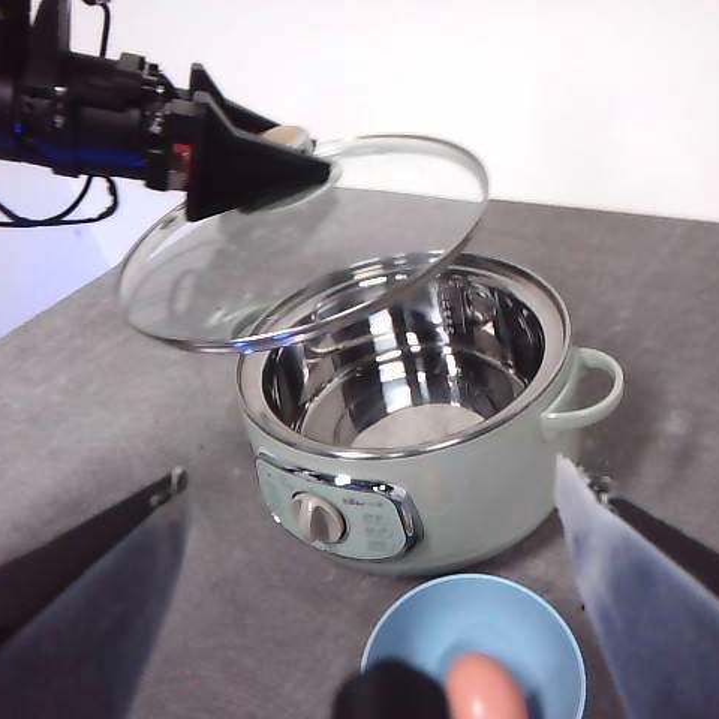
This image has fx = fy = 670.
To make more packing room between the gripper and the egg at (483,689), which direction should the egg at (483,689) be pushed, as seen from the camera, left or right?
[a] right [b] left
[a]
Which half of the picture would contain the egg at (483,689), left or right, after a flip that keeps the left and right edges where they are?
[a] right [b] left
[a]
